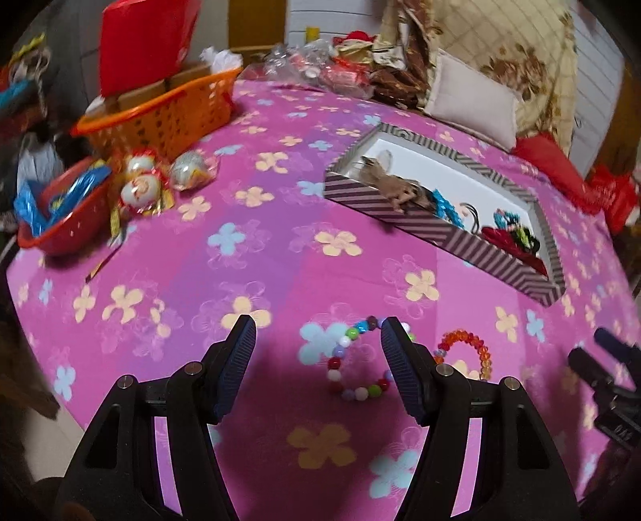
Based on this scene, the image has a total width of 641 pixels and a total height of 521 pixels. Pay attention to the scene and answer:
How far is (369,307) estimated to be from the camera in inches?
7.84

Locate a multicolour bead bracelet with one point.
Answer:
[353,367]

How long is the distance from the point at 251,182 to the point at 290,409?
0.841ft

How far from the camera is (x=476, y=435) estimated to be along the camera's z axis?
129mm

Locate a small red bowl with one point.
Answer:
(60,229)

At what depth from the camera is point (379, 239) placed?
24.9 centimetres

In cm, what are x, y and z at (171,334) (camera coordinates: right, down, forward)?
(-11.7, 5.8, 16.7)

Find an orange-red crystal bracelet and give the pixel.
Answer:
[467, 353]

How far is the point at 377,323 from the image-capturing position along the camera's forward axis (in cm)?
18.7

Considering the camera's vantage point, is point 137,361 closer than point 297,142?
Yes

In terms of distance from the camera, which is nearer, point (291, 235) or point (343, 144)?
point (291, 235)

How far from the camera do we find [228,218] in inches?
9.88

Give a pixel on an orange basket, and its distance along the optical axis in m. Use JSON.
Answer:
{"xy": [160, 116], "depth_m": 0.250}

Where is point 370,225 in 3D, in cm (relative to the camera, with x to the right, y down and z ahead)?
(5.8, -4.0, 26.1)

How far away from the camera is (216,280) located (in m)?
0.203

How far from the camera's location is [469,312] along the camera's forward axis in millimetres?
200

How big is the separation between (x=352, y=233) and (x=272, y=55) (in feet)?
2.421

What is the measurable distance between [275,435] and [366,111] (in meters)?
0.654

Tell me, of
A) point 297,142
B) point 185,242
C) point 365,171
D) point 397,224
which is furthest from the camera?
point 297,142

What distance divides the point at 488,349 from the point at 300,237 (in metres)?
0.212

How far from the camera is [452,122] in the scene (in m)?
0.701

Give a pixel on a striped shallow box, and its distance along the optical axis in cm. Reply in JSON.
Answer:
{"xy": [441, 235], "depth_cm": 23.4}
